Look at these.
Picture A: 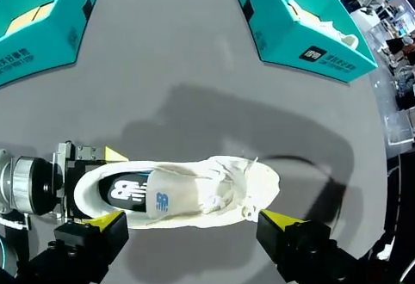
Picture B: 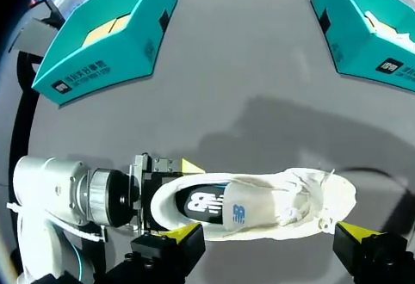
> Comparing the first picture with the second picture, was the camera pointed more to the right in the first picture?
Yes
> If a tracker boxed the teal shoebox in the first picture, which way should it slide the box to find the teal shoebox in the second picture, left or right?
Right
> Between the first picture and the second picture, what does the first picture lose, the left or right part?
Left
